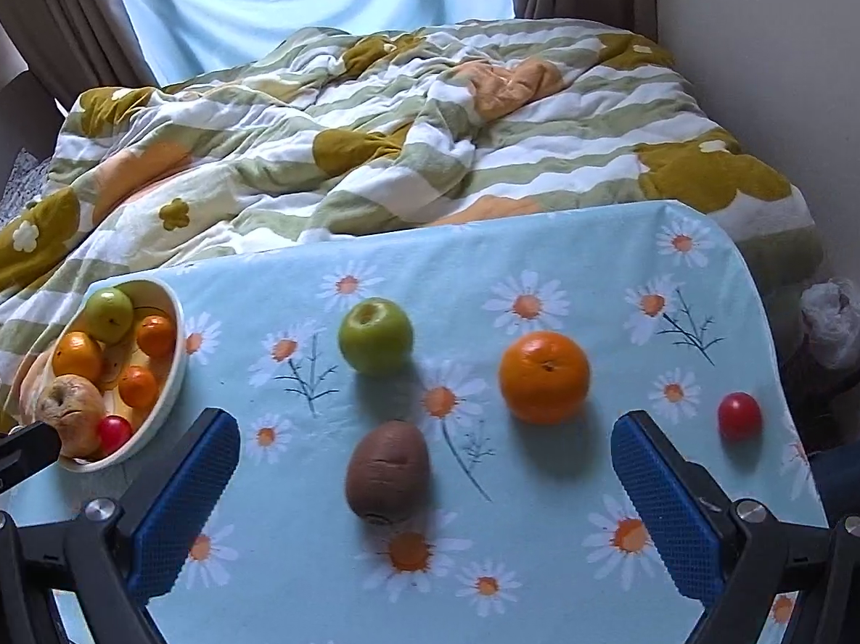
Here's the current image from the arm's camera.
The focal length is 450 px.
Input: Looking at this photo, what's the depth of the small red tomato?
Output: about 22.2 centimeters
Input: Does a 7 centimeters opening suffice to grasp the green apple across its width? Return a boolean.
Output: true
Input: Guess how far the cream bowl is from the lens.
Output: about 30.6 centimeters
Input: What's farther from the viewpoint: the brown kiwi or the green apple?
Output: the green apple
